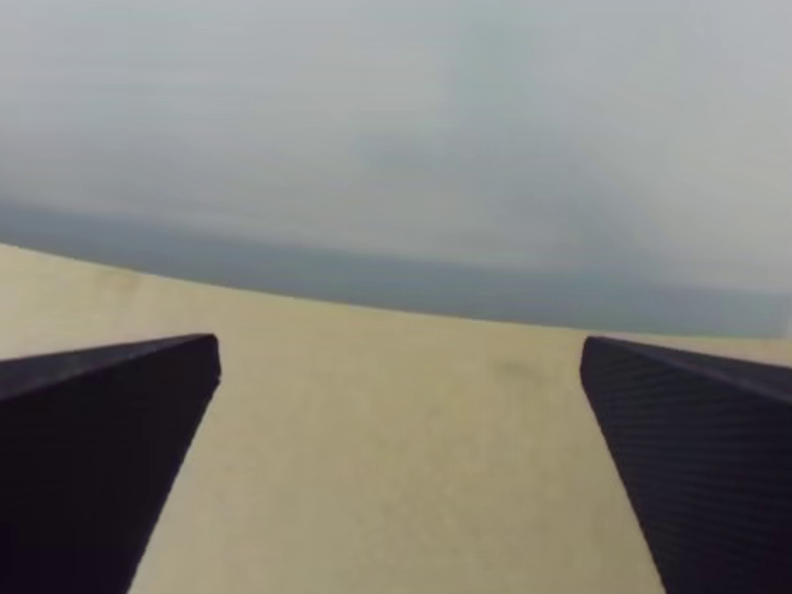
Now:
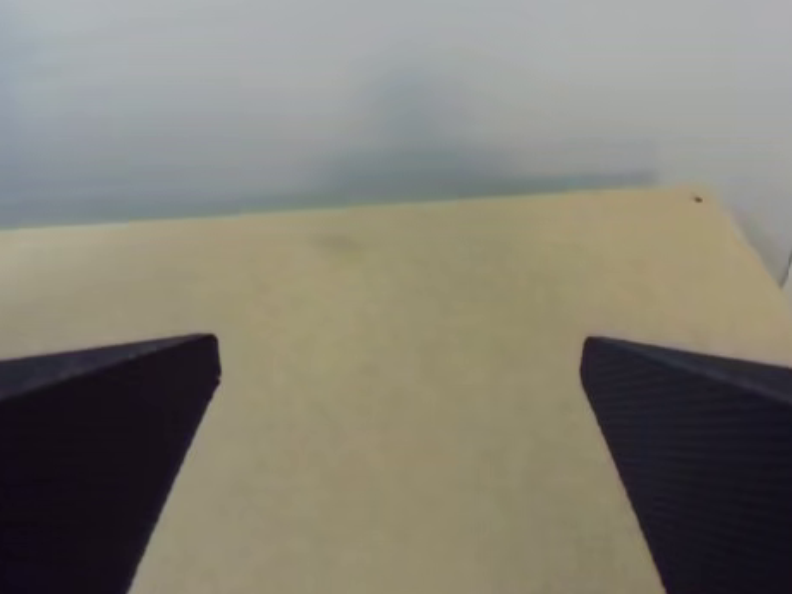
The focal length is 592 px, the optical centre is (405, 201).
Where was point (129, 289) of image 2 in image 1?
[284, 385]
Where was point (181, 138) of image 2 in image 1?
[339, 190]
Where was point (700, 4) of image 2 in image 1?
out of view
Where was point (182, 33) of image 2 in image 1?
[366, 86]
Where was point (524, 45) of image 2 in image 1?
[724, 166]
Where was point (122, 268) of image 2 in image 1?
[275, 356]
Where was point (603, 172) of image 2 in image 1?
[753, 290]
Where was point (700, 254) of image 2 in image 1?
out of view
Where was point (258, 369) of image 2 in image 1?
[429, 510]
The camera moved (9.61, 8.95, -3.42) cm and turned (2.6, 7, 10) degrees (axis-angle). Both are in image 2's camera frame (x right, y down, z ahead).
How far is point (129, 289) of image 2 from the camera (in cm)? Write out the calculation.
Same point in image 1: (284, 385)
Lens distortion: too large to triangulate
Depth by eye ~ 38.2 cm
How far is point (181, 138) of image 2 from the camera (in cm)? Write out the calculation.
Same point in image 1: (339, 190)
Lens distortion: too large to triangulate
Depth by eye ~ 53.5 cm
